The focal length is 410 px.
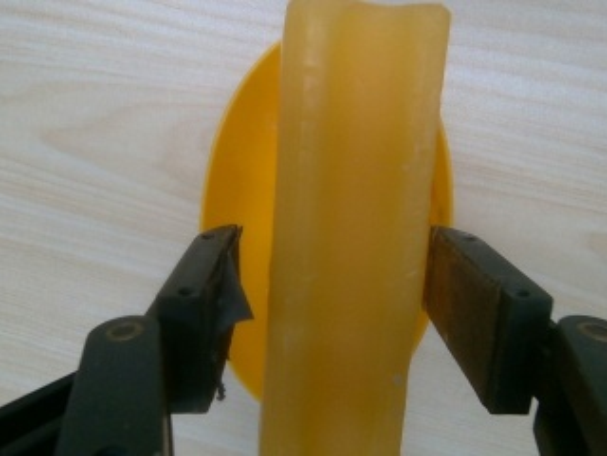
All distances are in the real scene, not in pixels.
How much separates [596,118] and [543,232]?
0.161 feet

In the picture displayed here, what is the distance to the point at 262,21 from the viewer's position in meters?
0.168

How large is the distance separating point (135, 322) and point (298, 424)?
40mm

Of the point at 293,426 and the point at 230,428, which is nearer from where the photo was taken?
the point at 293,426

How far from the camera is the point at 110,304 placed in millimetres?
199

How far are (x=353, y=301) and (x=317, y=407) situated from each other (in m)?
0.024

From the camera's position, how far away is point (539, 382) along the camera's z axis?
0.072m

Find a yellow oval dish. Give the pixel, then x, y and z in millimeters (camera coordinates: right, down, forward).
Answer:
(239, 179), at (-23, -17, 146)

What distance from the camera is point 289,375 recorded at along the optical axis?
0.083m

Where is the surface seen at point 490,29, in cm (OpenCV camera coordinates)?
(7.3, -7.8, 16.2)

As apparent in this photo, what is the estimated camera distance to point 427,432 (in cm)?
19.8

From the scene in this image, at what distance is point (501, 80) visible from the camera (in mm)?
166

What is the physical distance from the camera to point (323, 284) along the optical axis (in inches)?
3.11

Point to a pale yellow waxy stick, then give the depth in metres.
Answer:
(359, 143), 0.074 metres

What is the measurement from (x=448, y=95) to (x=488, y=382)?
0.126 m

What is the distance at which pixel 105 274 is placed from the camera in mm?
196

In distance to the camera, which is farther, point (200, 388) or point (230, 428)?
point (230, 428)

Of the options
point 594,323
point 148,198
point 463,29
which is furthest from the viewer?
point 148,198

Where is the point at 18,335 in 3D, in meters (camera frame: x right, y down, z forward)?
(-0.146, 0.055, 0.207)
